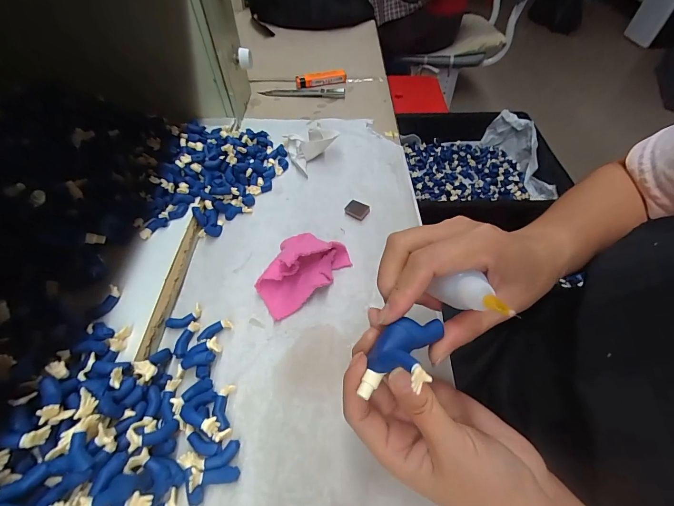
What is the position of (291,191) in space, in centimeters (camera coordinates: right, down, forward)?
(-5.2, -7.0, 37.0)

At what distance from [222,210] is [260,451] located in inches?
9.15

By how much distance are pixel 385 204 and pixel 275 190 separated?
12.6cm

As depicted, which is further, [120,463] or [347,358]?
[347,358]

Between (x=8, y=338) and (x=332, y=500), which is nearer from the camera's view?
(x=332, y=500)

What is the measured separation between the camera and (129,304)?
0.885ft

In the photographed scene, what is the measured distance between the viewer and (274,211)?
353mm

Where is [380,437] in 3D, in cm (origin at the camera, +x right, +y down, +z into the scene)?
(2.4, 10.2, 17.9)

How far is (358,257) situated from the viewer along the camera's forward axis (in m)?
0.312

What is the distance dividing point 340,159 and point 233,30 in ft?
0.726

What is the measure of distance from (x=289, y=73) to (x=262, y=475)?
77.5cm

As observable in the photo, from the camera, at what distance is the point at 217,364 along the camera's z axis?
0.250 m

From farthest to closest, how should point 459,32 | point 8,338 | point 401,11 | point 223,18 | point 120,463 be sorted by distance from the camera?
point 459,32 > point 401,11 > point 223,18 > point 8,338 > point 120,463

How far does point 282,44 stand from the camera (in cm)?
67.4

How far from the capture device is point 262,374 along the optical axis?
245 mm

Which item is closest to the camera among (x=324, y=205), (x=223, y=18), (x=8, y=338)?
(x=8, y=338)

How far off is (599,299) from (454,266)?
0.119 m

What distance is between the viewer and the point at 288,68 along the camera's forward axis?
28.86 inches

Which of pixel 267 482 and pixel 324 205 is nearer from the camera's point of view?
pixel 267 482

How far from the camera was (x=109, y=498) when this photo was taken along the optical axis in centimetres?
17.9

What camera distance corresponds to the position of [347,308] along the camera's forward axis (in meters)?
0.278

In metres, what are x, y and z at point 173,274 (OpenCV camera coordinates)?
(-0.143, 0.018, 0.283)

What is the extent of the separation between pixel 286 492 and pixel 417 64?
1243 mm
